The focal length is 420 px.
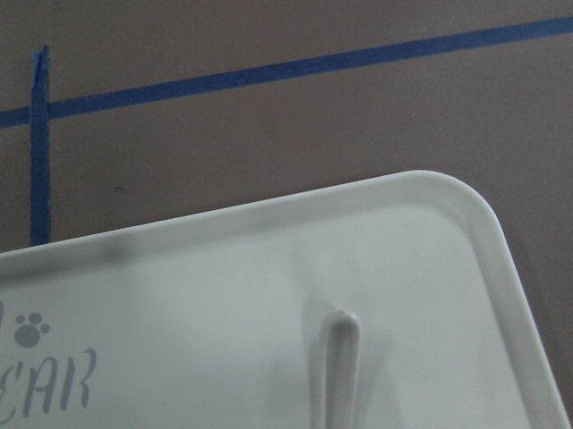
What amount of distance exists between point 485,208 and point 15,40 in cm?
26.4

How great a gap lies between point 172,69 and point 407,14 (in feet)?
0.43

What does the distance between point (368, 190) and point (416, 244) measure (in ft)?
0.11

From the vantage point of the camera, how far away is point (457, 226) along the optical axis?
0.629 ft

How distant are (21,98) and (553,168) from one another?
27.4 centimetres

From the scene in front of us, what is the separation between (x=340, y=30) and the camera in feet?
0.73

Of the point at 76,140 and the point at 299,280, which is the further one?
the point at 76,140

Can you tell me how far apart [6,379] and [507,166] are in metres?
0.25

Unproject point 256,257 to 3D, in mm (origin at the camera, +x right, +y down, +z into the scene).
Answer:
(-14, 19, 192)

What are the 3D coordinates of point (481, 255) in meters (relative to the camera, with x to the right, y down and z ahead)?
(0.087, 0.017, 0.187)

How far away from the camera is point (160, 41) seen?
0.745 ft

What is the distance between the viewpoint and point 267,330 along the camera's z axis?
0.18m

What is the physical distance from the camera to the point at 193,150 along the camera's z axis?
209 mm

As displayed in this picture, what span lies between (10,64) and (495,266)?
27.1cm

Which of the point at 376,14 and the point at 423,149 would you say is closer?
the point at 423,149

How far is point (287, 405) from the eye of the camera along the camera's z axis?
0.17 meters

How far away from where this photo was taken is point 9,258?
18.8cm

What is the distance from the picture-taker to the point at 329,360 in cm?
17.9

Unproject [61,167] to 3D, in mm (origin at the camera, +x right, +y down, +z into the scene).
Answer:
(-114, -25, 211)

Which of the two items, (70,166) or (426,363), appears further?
(70,166)

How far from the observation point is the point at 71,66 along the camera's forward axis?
0.23 metres

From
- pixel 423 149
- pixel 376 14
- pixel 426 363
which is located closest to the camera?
pixel 426 363

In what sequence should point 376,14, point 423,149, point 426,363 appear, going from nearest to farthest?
point 426,363 < point 423,149 < point 376,14
